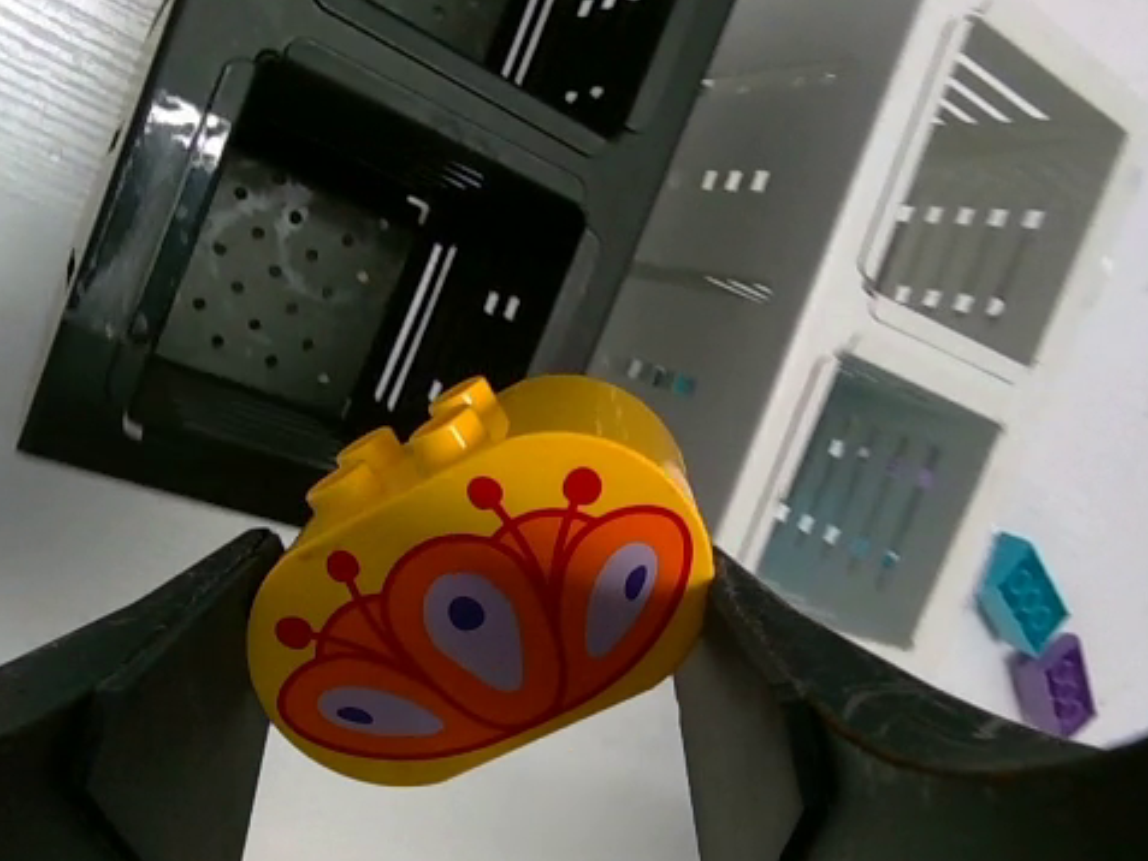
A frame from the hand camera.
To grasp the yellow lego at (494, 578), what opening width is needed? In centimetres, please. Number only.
6.2
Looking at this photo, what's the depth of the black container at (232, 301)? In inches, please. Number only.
11.2
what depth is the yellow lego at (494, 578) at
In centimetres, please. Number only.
11.7
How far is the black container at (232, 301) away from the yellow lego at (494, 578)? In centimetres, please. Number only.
19.6
